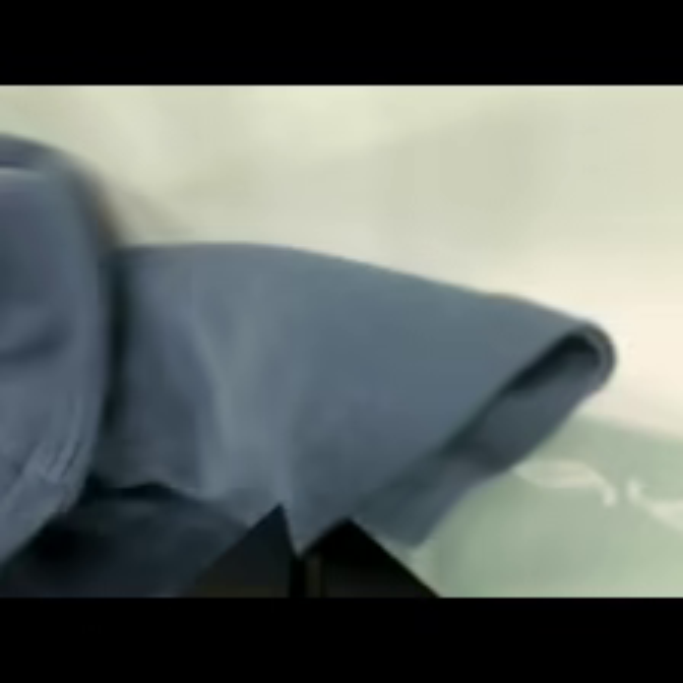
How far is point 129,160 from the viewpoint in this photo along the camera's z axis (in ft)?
0.760

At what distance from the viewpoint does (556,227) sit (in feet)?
0.543

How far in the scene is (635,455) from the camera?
0.603 feet

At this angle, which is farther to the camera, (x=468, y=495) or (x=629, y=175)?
(x=468, y=495)

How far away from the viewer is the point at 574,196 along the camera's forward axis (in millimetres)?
161

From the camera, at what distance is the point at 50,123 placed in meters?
0.246

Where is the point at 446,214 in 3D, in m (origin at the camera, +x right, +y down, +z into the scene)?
(0.039, -0.042, 0.180)

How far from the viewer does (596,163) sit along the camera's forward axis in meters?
0.156

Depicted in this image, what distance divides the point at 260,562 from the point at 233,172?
121 millimetres

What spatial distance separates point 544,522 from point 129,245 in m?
0.170

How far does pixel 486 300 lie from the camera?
183 millimetres

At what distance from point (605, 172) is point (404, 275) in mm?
57

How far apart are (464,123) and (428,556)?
0.462 ft

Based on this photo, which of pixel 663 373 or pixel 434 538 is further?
pixel 434 538

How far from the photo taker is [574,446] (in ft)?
0.634

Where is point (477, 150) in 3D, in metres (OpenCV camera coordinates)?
(0.044, -0.056, 0.170)

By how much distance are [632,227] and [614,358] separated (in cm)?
3.5

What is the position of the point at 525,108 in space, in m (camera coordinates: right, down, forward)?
(0.053, -0.063, 0.163)

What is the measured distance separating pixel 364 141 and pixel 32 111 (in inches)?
5.20

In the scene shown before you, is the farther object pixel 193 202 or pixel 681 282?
pixel 193 202

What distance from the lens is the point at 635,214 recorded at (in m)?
0.155
